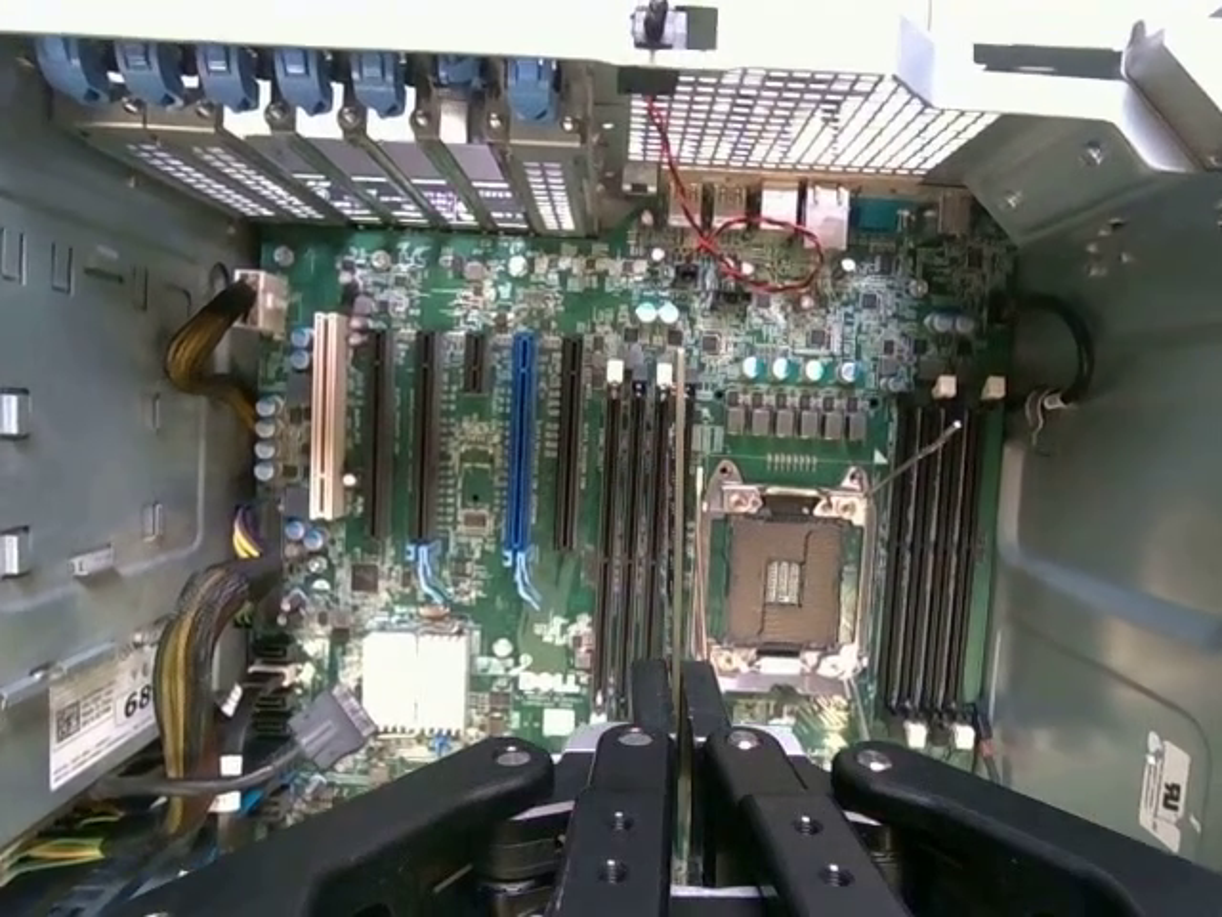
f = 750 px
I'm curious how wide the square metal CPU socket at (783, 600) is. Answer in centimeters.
About 4.7 cm
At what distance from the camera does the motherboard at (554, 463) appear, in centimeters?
About 32.1 cm
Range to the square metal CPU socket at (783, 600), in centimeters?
About 32.5 cm
